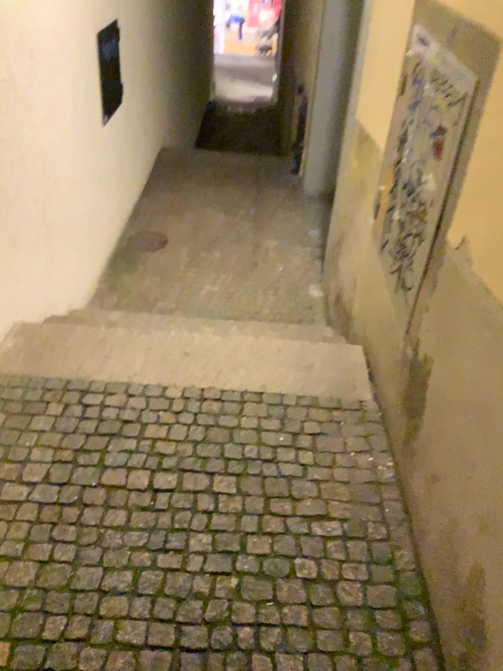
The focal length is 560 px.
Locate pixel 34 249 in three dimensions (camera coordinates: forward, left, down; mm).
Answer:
(2377, 920, -337)

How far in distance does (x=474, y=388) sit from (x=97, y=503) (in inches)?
40.0

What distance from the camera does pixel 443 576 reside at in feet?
4.13

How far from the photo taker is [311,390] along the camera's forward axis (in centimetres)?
199

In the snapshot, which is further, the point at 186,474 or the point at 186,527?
the point at 186,474

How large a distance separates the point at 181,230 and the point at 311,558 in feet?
10.3

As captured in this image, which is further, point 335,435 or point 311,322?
point 311,322

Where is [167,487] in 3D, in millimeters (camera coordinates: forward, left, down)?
(1585, 235, 451)

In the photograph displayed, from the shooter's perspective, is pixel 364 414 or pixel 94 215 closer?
pixel 364 414

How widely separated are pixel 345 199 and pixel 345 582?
6.62 ft

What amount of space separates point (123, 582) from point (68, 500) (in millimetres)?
301

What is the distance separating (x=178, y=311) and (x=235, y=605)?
2113 mm

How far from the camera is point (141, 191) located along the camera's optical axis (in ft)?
15.4

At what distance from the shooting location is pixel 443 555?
4.14 feet

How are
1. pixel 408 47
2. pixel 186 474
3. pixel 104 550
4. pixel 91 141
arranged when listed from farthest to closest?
1. pixel 91 141
2. pixel 408 47
3. pixel 186 474
4. pixel 104 550

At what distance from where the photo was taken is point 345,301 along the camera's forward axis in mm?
2766

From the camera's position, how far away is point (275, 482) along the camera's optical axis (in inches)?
64.1

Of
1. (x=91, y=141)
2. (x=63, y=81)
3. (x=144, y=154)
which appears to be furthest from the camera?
(x=144, y=154)

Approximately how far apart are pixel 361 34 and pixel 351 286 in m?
1.24

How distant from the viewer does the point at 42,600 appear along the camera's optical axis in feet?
4.20

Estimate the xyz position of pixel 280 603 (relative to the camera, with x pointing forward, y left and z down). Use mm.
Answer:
(1307, -70, 642)

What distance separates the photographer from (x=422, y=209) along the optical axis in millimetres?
1543

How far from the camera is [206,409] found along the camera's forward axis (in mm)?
1888
